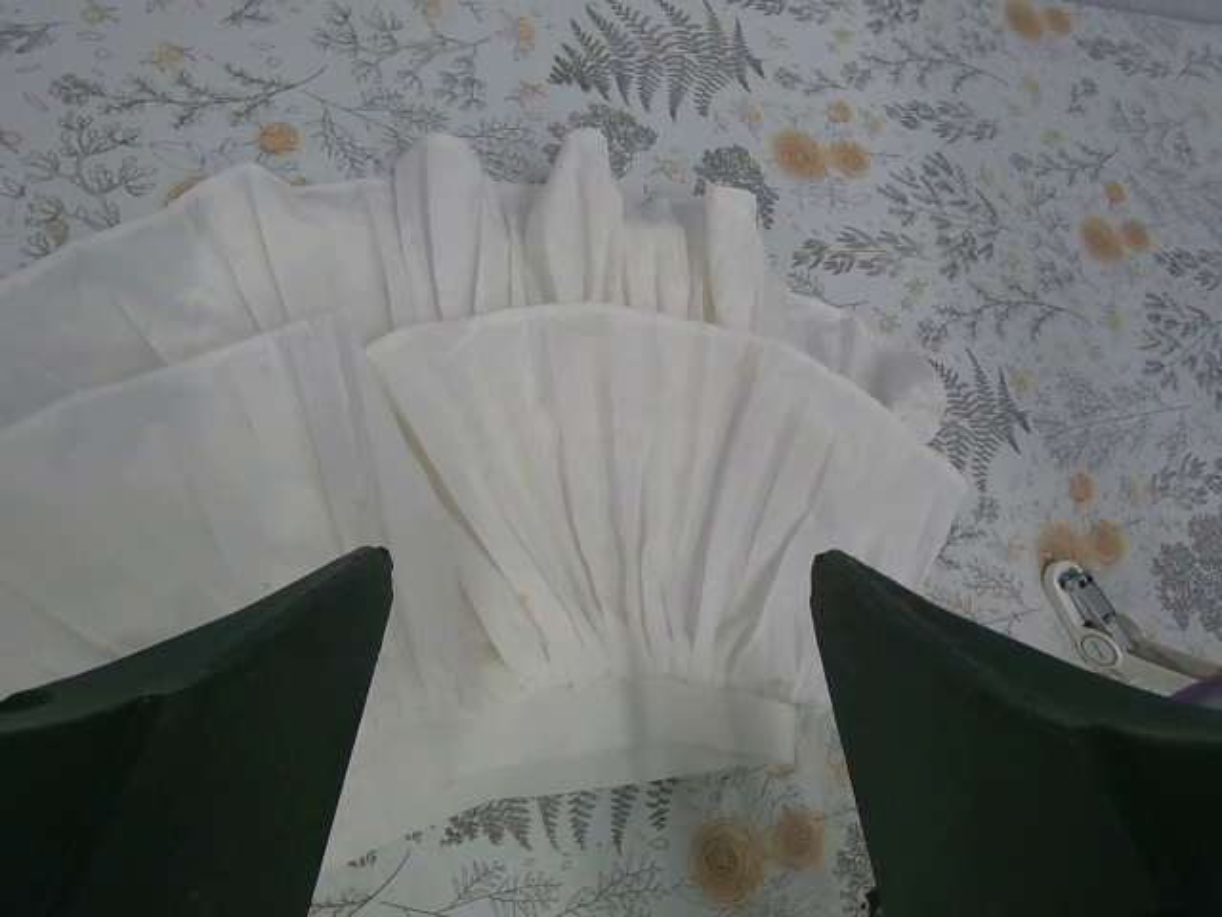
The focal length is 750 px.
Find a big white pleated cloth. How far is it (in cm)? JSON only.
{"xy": [604, 488], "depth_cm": 35.3}
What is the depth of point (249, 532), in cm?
29.6
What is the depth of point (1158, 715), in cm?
6.8
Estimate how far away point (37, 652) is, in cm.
28.3
